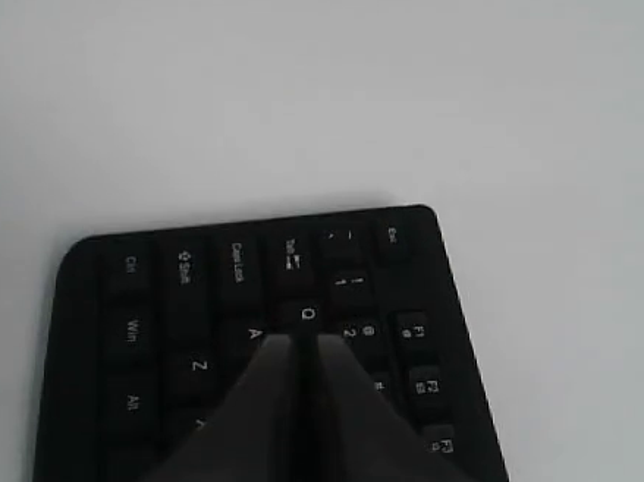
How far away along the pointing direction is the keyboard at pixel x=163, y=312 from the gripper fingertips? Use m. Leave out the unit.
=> 0.119
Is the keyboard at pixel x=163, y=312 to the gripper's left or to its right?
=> left
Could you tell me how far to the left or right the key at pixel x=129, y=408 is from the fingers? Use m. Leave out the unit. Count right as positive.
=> -0.052
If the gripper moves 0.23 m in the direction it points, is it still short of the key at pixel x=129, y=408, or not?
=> no
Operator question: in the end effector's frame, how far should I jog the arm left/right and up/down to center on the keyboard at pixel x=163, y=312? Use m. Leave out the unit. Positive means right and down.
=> [-0.045, 0.041]
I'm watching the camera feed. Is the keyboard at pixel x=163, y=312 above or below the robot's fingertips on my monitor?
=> above
